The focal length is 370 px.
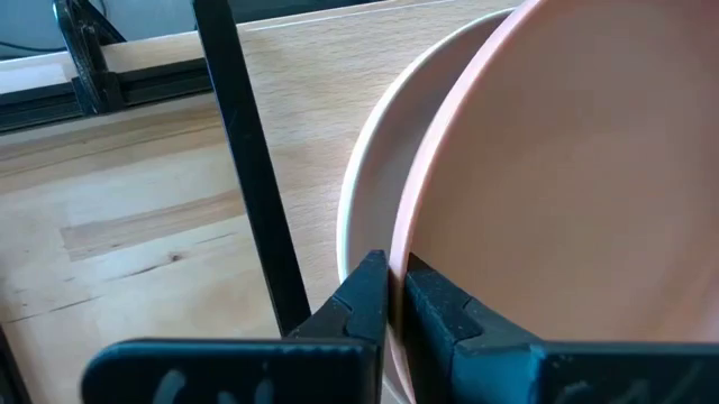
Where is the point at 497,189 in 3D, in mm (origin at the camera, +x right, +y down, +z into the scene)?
(43, -5, 117)

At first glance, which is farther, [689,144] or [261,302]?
[261,302]

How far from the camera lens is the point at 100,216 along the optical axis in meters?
0.255

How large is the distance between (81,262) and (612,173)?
12.49 inches

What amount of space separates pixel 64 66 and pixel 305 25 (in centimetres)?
19.5

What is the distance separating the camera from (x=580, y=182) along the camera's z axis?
0.417 ft

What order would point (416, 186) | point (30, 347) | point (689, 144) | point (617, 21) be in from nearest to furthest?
point (416, 186) → point (617, 21) → point (689, 144) → point (30, 347)

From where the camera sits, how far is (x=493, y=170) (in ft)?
0.375

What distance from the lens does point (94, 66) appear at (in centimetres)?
22.6

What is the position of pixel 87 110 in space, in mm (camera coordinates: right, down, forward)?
(-178, -61, 232)

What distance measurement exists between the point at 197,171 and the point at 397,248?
0.224 m

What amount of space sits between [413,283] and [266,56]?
0.107m

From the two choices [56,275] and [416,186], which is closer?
[416,186]

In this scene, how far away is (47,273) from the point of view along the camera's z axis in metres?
0.248

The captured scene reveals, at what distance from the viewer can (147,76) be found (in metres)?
0.240

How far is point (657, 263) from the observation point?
14.6 cm

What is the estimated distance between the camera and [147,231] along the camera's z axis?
0.864 feet
